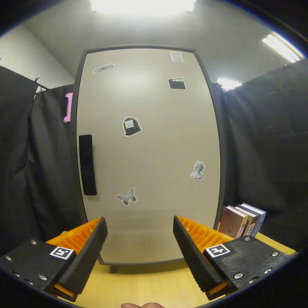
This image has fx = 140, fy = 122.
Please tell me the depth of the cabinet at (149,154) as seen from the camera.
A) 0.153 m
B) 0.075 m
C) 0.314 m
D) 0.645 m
C) 0.314 m
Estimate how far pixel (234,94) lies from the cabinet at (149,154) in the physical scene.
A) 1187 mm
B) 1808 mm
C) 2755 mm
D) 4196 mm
A) 1187 mm
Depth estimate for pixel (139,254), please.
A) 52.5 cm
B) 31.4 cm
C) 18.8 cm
B) 31.4 cm
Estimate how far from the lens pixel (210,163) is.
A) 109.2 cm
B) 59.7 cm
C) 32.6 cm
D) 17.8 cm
C) 32.6 cm
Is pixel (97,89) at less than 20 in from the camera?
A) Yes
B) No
A) Yes
